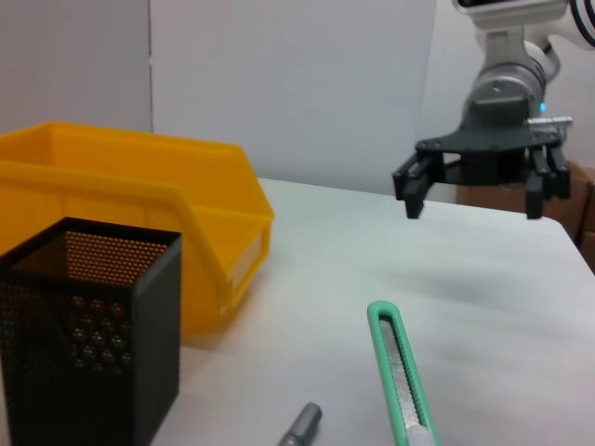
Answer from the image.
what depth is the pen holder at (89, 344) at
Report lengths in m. 0.273
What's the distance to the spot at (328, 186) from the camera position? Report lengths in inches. 33.6
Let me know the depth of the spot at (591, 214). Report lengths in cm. 197.8
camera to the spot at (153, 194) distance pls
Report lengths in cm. 37.2
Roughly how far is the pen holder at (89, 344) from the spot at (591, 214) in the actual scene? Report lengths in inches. 80.7
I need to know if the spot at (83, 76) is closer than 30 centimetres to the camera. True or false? False.
